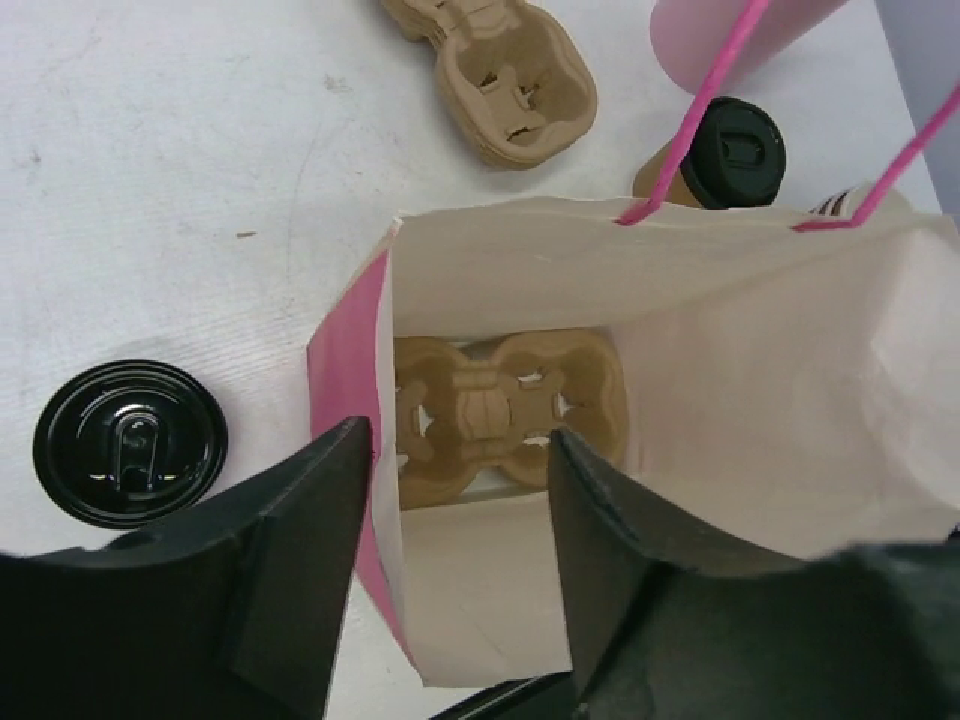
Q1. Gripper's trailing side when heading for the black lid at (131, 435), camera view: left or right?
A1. right

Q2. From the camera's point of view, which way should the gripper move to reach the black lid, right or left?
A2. left

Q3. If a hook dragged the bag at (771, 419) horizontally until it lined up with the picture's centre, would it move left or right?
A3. left

